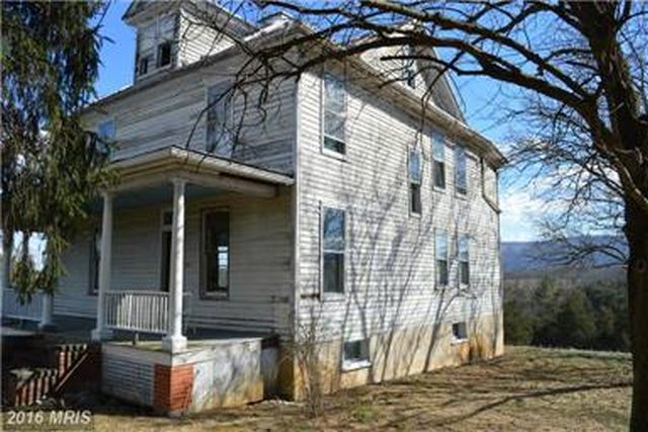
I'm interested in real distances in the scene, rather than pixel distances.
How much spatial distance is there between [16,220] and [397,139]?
1010cm

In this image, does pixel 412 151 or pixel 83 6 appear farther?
pixel 412 151

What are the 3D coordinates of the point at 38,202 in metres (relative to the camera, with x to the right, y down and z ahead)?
(-3.15, -0.15, 6.71)

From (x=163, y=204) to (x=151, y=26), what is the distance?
205 inches

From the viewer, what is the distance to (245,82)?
545 cm

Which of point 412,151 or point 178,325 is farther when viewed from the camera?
point 412,151

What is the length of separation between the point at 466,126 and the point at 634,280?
13.0 meters

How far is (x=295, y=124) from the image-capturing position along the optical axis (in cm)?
1143

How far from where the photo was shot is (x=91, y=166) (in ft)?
24.2

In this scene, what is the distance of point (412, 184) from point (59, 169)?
10.2 metres

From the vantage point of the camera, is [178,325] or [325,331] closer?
[178,325]

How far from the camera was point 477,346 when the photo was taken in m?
18.7

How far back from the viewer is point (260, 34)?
25.4 feet

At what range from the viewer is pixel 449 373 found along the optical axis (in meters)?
15.1

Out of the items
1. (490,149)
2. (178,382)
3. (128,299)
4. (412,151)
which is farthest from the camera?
(490,149)

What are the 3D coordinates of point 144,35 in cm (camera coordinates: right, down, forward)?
(-468, -469, 1580)

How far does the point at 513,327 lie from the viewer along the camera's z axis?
37.3m

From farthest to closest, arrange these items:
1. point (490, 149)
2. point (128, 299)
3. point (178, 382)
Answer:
point (490, 149) → point (128, 299) → point (178, 382)

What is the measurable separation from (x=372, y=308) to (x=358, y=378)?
157 cm

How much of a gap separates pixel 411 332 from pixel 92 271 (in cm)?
833

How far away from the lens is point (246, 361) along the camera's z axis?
10.4 m

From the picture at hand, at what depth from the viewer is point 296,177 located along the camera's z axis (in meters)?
11.3

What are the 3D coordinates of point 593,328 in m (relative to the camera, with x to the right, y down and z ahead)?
(17.60, 7.33, 39.56)
